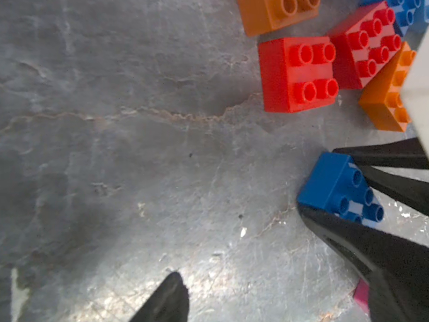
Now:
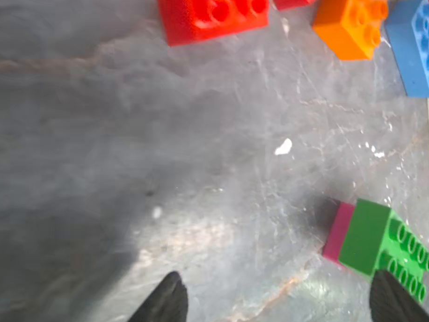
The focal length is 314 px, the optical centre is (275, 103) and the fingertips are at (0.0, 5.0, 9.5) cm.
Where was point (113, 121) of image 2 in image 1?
[226, 160]
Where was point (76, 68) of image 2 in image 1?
[212, 122]
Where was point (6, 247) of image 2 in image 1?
[159, 238]
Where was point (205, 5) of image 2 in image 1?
[300, 90]
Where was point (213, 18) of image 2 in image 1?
[304, 98]
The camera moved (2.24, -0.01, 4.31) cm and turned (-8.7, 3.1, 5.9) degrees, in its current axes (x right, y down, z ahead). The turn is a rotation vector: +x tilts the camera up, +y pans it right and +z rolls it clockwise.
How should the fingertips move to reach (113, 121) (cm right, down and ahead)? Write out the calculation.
In image 1: (226, 160)
Lens distortion: small
Without the rotation = (226, 160) rotated by (8.7, -3.1, -5.9) degrees = (213, 118)
Disparity in x = 213 − 113 = 100 px
Pixels from centre = 213 − 275 = -62 px
Depth = (focal length × move right − pixels from centre × move ahead) ÷ disparity = (314 × 2.24 − (-62) × 4.31) ÷ 100 = (703.36 − (-267.22)) ÷ 100 = 970.58 ÷ 100 = 9.7 cm
Right of the camera = (x − centre x) × depth ÷ focal length = (113 − 275) × 9.7 ÷ 314 = -5.0 cm
Down from the camera = (y − centre y) × depth ÷ focal length = (121 − 103) × 9.7 ÷ 314 = 0.6 cm
Offset = (right, down, depth) − fingertips = (-5.0, 0.6, 9.7) − (0.0, 5.0, 9.5) = (-5.0, -4.4, 0.2) cm
Would closing now pinch that exact spot? no
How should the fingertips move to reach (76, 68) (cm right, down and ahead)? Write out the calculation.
In image 1: (212, 122)
Lens distortion: small
Without the rotation = (212, 122) rotated by (8.7, -3.1, -5.9) degrees = (194, 82)
Disparity in x = 194 − 76 = 118 px
Pixels from centre = 194 − 275 = -81 px
Depth = (focal length × move right − pixels from centre × move ahead) ÷ disparity = (314 × 2.24 − (-81) × 4.31) ÷ 118 = (703.36 − (-349.11)) ÷ 118 = 1052.47 ÷ 118 = 8.9 cm
Right of the camera = (x − centre x) × depth ÷ focal length = (76 − 275) × 8.9 ÷ 314 = -5.6 cm
Down from the camera = (y − centre y) × depth ÷ focal length = (68 − 103) × 8.9 ÷ 314 = -1.0 cm
Offset = (right, down, depth) − fingertips = (-5.6, -1.0, 8.9) − (0.0, 5.0, 9.5) = (-5.6, -6.0, -0.6) cm
Would closing now pinch that exact spot? no
